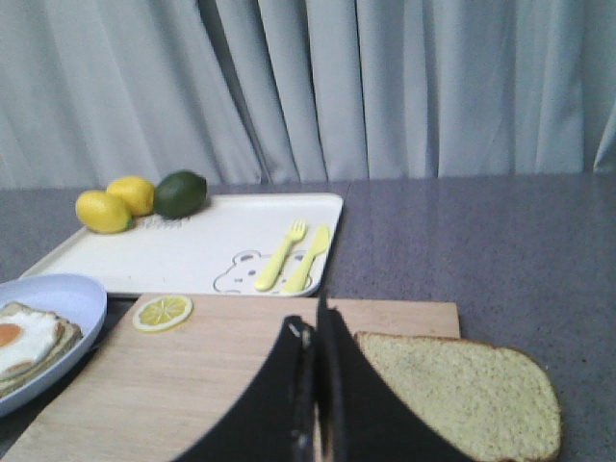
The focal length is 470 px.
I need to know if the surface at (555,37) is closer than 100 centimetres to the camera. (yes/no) yes
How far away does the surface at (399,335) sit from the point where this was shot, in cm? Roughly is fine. 42 centimetres
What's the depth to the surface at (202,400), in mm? 377 millimetres
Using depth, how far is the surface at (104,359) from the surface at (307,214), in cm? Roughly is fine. 34 centimetres
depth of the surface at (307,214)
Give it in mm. 688 millimetres
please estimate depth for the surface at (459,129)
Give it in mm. 729 millimetres
